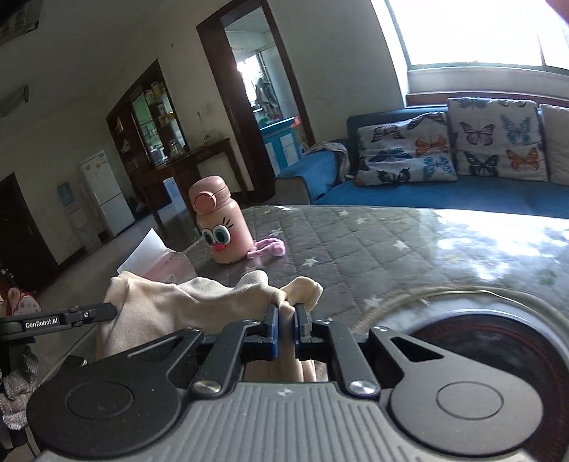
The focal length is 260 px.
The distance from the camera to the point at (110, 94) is 3.212 m.
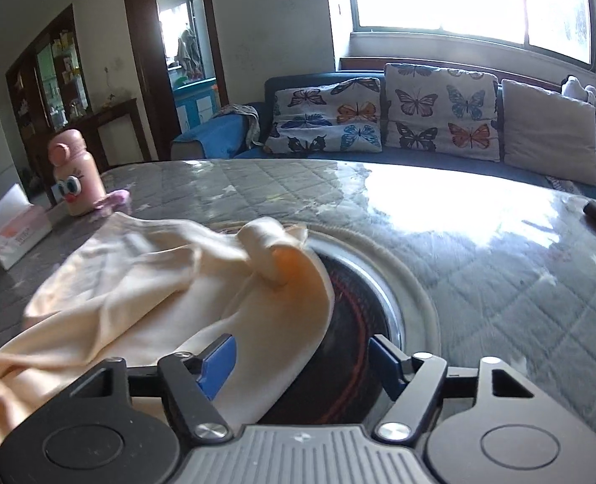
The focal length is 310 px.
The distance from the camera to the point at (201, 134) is 1.384 m.
